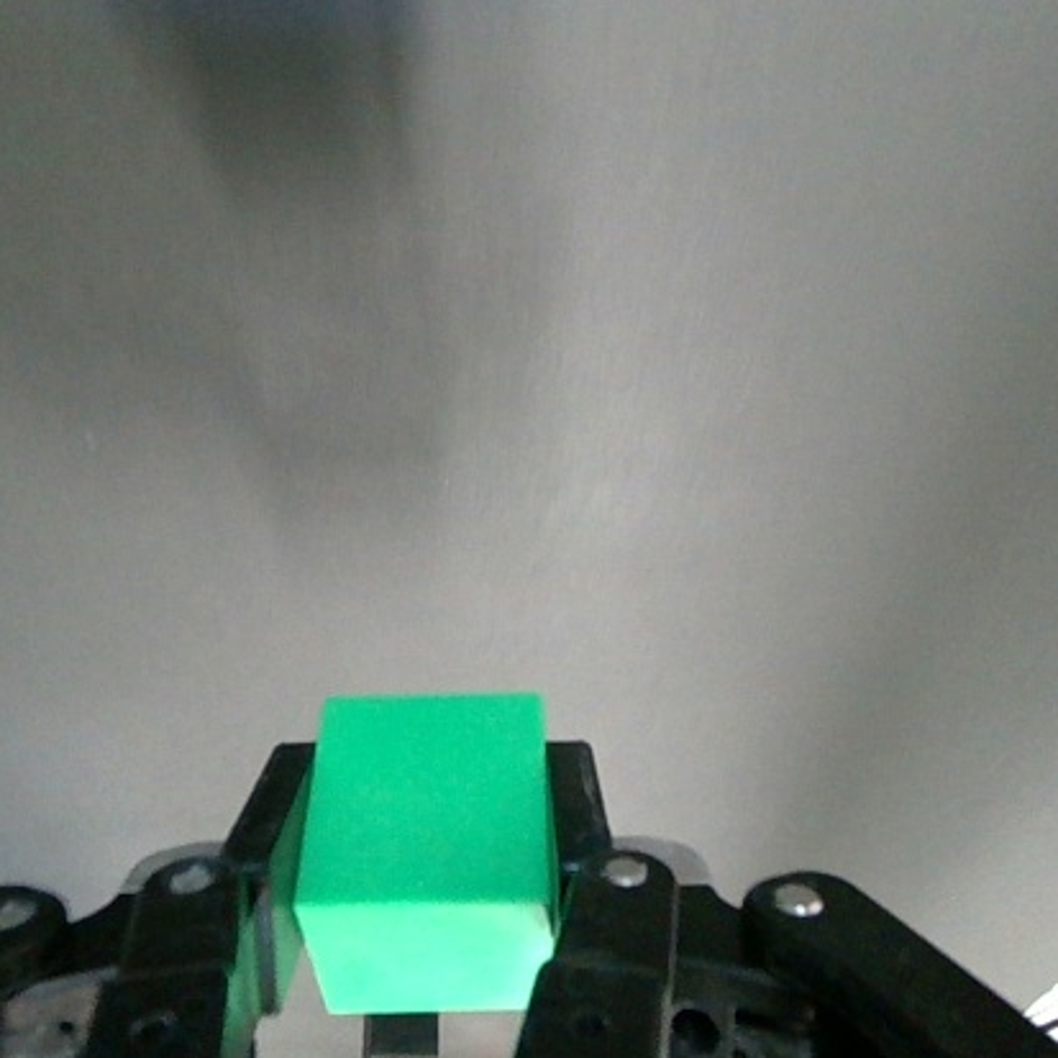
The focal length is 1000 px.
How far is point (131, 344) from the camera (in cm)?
22.2
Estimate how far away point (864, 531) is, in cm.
27.6
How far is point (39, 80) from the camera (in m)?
0.18
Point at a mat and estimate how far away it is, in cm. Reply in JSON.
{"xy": [744, 354], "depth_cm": 23.1}
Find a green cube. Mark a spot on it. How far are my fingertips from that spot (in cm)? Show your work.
Where the fingertips would meet: pixel (434, 842), depth: about 16.4 cm
Green cube: pixel (426, 844), depth: about 13.6 cm
Forward = object depth - fingertip depth = 13.6 - 16.4 = -2.8 cm
Right of the fingertips: about 0.1 cm
Down from the fingertips: about -1.0 cm
Straight-line distance = sqrt(forward^2 + right^2 + down^2) = sqrt((-2.8)^2 + 0.1^2 + (-1.0)^2) = 3.0 cm
